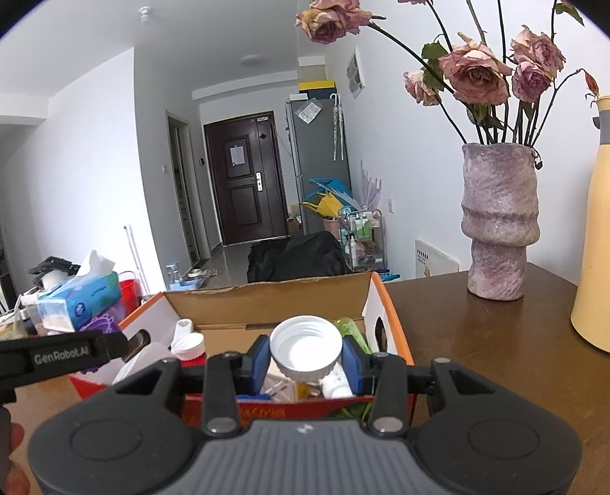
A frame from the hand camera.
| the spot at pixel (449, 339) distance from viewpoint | 0.32 m |
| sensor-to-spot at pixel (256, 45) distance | 2.58 m |
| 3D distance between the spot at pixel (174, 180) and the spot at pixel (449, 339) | 3.54 m |
